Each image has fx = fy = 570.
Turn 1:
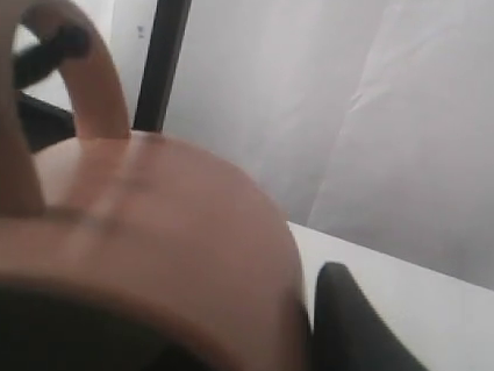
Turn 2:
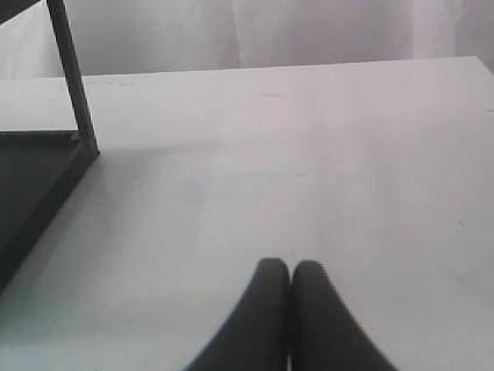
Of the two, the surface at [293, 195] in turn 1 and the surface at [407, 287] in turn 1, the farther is the surface at [293, 195] in turn 1.
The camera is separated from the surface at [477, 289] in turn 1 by 51.8 cm.
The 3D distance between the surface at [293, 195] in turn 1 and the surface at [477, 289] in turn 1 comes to 21.3 cm.
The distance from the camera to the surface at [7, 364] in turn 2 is 35.3 cm.
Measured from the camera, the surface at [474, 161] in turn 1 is 56.2 cm away.
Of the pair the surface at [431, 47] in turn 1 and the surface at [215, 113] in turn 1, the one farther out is the surface at [215, 113] in turn 1.
